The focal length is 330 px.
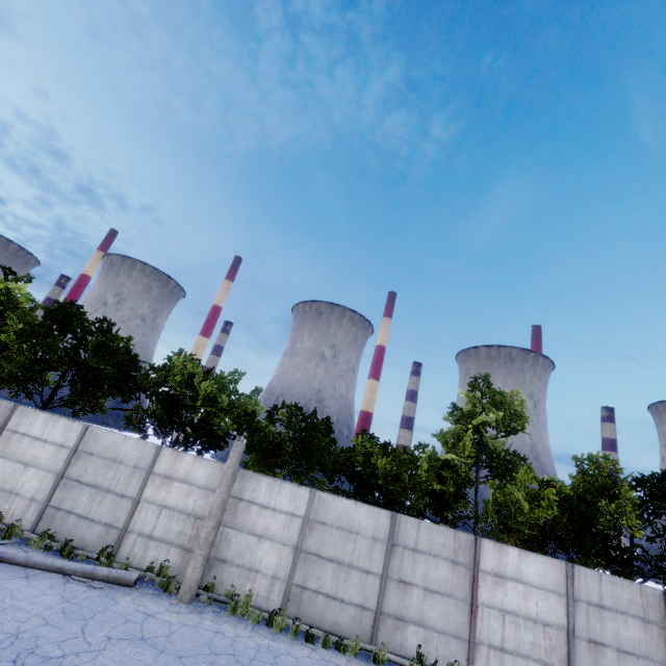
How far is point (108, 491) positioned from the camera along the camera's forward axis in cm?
1177

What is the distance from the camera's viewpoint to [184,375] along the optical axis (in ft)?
62.4

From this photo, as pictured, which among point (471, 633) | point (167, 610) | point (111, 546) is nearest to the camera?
point (167, 610)

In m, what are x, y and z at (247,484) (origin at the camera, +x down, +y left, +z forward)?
(5.37, 3.04, 11.80)

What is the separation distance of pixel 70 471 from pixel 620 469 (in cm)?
2542

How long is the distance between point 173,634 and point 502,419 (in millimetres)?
13380

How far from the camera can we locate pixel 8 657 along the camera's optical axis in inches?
239

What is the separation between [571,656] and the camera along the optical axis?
995 centimetres

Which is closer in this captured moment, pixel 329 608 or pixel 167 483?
pixel 329 608

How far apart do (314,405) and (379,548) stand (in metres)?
67.2

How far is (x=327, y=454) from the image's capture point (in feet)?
53.2

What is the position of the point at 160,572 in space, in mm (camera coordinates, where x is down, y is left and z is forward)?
(7552, 5422, 10484)

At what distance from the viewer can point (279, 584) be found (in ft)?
35.1

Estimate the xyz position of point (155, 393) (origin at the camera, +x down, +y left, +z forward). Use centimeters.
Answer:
(313, 912, 1712)

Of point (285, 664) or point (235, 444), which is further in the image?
point (235, 444)

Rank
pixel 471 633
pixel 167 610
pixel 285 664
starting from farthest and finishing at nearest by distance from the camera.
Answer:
pixel 471 633
pixel 167 610
pixel 285 664

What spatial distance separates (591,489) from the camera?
16031mm

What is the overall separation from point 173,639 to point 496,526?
430 inches

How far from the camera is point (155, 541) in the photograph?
36.7 feet

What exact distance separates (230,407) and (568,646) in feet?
52.0

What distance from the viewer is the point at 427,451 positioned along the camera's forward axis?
1539cm

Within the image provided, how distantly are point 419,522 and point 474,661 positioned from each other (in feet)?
12.5
